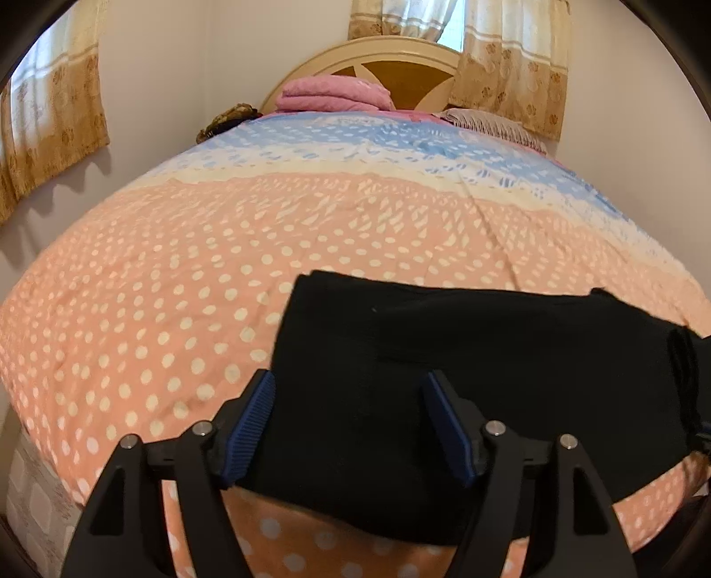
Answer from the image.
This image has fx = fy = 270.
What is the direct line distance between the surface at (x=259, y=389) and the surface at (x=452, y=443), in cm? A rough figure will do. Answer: I'd say 7 cm.
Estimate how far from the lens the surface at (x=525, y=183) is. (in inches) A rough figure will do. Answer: The depth is 17 in.
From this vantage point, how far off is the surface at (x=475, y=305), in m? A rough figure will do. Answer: That's 0.15 m.
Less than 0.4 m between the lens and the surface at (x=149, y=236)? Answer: yes
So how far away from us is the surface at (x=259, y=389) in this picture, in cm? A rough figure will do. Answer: 10 cm or so.
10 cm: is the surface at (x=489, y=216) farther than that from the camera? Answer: yes
